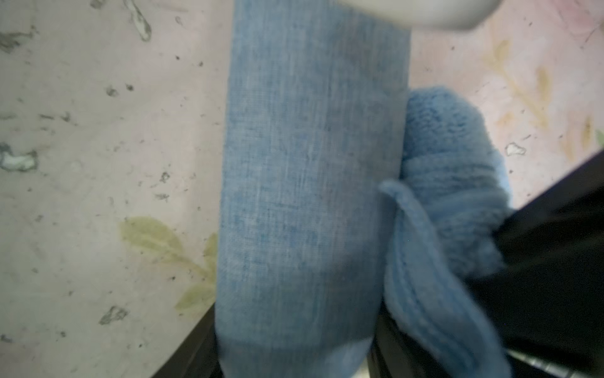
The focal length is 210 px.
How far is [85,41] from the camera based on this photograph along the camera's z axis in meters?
0.08

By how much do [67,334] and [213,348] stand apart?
0.200 ft

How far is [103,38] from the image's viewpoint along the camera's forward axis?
0.08 metres

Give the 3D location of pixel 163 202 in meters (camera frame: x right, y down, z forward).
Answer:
(-0.056, 0.007, 0.087)

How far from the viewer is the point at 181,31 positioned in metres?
0.09

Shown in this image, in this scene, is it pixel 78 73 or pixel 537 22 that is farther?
pixel 537 22

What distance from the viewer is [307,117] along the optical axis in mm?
61

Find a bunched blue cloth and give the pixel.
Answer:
[454,183]

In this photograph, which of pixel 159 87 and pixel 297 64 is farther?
pixel 159 87

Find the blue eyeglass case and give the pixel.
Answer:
[310, 196]

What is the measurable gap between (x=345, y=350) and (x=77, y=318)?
10.3 centimetres

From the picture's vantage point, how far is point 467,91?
0.407 feet

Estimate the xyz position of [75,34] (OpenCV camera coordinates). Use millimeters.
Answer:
(-80, -51, 76)

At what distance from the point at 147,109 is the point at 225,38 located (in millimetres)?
42

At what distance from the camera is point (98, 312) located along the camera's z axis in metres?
0.09

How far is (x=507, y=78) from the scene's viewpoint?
0.431ft

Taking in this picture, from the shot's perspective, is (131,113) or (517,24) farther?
(517,24)

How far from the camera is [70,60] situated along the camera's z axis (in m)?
0.08
